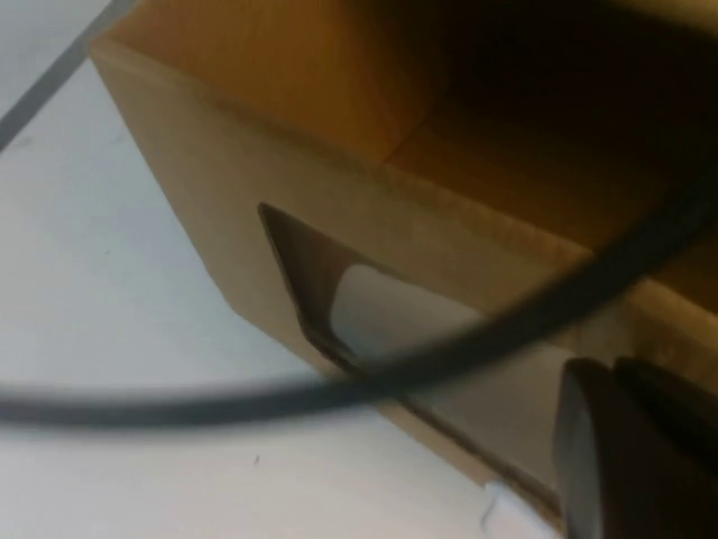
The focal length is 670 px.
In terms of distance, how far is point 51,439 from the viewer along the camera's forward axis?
434 millimetres

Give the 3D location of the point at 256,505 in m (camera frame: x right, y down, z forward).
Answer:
(-0.053, 0.128, 0.392)

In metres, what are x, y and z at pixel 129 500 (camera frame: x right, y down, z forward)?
(-0.130, 0.128, 0.405)

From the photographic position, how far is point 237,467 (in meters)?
0.407

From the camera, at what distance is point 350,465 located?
39.8cm

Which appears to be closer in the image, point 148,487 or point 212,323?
point 148,487

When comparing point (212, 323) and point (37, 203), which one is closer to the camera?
point (212, 323)

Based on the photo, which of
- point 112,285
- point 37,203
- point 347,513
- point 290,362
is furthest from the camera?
point 37,203

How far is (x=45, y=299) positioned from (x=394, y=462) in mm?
285

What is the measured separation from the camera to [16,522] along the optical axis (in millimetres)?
405

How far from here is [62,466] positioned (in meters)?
0.423

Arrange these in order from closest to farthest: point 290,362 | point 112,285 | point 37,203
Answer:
point 290,362, point 112,285, point 37,203

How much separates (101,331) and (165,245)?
0.263 feet

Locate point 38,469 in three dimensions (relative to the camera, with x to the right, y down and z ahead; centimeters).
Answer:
(-19.2, 11.5, 42.3)

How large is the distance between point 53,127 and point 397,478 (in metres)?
0.442

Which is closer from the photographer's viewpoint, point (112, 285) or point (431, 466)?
point (431, 466)

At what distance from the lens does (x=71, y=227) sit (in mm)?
536

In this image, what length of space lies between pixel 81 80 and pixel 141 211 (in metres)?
0.192

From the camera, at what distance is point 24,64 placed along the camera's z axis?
0.668m

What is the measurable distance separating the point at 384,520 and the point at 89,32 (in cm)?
56.5

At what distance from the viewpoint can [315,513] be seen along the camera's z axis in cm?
38.5

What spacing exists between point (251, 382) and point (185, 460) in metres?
0.062

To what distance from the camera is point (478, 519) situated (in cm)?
37.0
